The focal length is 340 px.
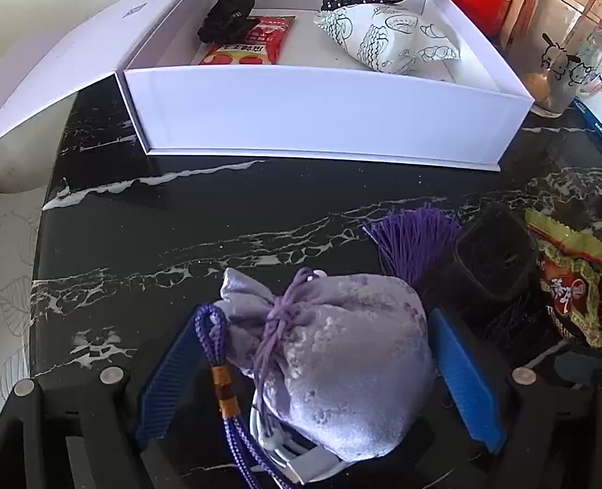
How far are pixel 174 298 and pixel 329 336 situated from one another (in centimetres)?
8.4

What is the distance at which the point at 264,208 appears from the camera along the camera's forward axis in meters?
0.173

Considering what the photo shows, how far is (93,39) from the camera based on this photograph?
7.52 inches

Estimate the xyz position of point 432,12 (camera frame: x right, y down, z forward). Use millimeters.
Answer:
(131, -232, 263)

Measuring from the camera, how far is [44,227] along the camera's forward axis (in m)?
0.159

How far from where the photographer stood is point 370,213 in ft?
0.574

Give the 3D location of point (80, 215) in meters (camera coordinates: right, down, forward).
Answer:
(-0.128, -0.013, 0.165)

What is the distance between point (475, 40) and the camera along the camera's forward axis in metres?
0.194

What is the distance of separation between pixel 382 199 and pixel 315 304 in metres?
0.096

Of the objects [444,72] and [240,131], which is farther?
[444,72]

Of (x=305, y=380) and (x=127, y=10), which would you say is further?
(x=127, y=10)

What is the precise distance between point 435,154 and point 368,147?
0.140 feet

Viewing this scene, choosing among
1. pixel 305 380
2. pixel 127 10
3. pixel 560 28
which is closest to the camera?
pixel 305 380

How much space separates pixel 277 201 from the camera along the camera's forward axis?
6.92 inches

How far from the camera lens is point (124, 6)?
0.757 feet

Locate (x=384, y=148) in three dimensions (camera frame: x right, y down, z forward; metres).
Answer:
(0.048, -0.055, 0.184)

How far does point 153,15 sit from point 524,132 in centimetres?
29.6

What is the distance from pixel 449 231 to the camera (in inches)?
6.61

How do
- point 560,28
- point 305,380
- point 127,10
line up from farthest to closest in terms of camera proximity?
point 127,10 → point 560,28 → point 305,380

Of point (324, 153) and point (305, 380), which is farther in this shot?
point (324, 153)

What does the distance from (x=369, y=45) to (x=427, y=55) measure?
46 mm

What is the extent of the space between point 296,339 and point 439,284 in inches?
2.35

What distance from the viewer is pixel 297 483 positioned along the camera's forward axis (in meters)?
0.109
